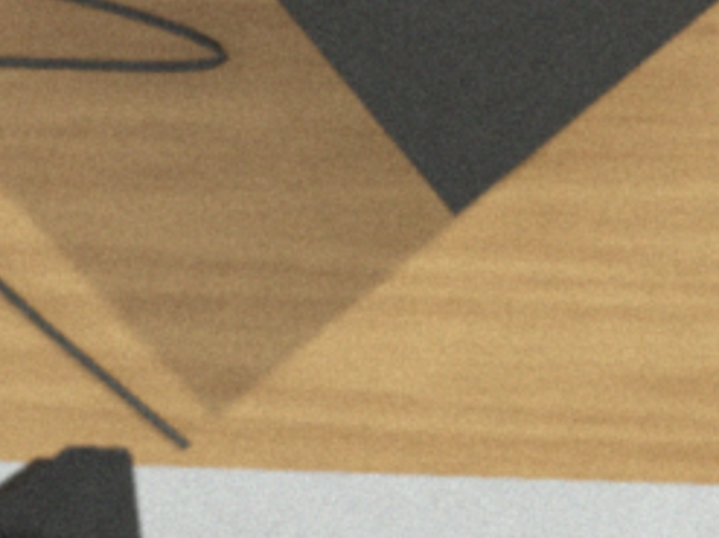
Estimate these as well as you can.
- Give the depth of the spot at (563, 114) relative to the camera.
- About 20.1 cm
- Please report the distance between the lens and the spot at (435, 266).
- About 30.8 cm
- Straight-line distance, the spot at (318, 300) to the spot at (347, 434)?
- About 4.7 cm
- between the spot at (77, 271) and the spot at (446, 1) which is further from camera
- The spot at (77, 271)
